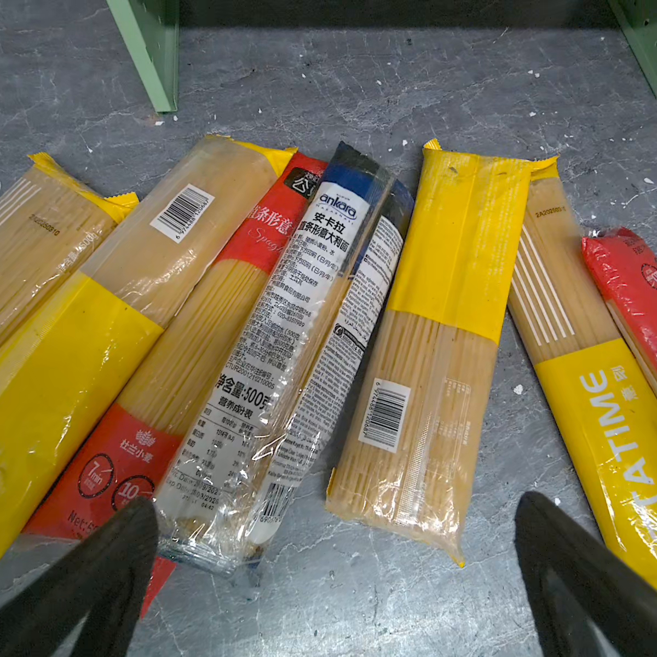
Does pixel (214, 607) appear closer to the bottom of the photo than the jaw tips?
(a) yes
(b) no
(a) yes
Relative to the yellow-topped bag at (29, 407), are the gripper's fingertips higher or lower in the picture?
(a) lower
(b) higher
(a) lower
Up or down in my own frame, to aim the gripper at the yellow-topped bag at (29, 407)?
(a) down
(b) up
(a) down
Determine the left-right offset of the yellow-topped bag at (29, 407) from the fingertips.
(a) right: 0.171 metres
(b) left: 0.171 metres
(b) left: 0.171 metres
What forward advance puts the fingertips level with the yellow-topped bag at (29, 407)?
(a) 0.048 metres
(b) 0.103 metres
(b) 0.103 metres
